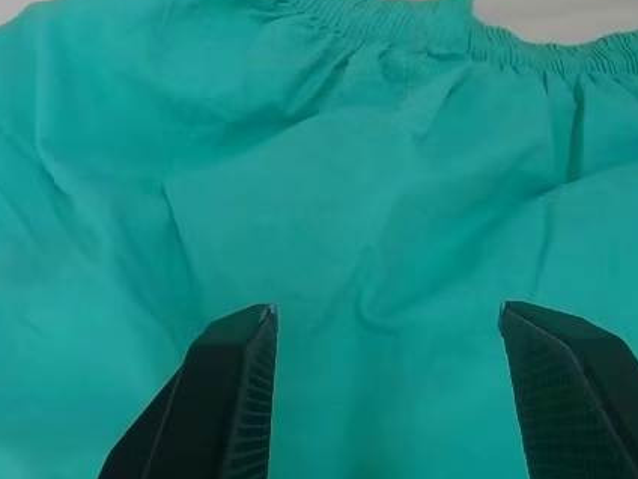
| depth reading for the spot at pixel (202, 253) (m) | 0.191 |
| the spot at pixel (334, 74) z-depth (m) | 0.235 |
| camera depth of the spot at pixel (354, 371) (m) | 0.165 |
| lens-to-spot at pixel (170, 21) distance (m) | 0.241 |
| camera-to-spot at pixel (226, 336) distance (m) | 0.084 |
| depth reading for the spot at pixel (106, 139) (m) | 0.224 |
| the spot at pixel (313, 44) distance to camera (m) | 0.239 |
